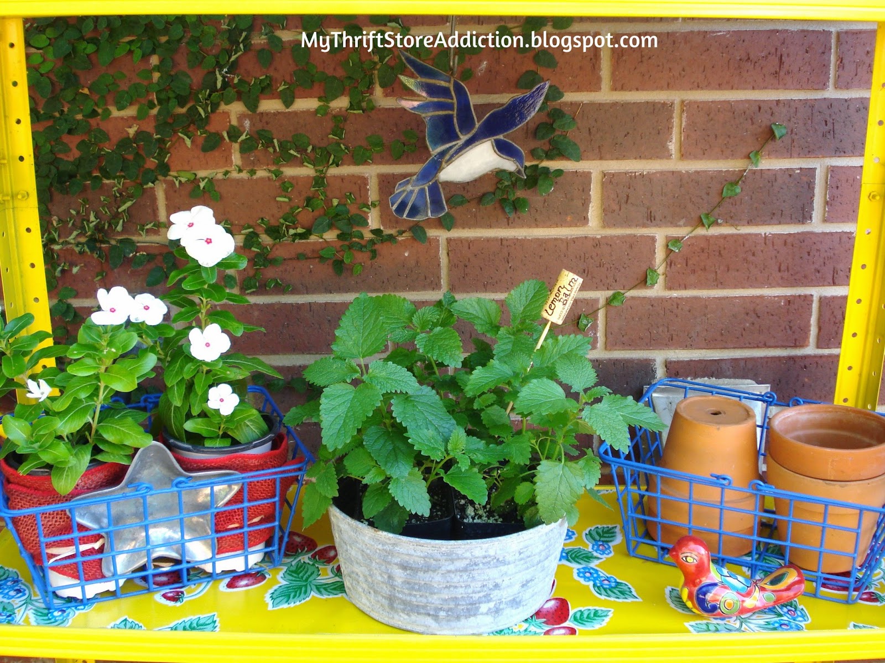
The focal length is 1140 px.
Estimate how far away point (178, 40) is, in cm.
110.1
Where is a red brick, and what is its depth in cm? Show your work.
Location: (727, 60)
Edge pixels: (612, 66), (829, 57)
Size in pixels = √((829 − 612)² + (66 − 57)²) = 217 px
Actual size ≈ 21.2 cm
Distance = focal length × actual size ÷ size in pixels = 1140 × 21.2 ÷ 217 = 111.4 cm
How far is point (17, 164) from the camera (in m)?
0.963
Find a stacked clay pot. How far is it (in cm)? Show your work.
Location: (704, 457)
Edge pixels: (710, 549), (715, 397)
Size in pixels = √((715 − 710)² + (549 − 397)²) = 152 px
Actual size ≈ 13.0 cm
Distance = focal length × actual size ÷ size in pixels = 1140 × 13.0 ÷ 152 = 97.5 cm
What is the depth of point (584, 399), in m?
0.906
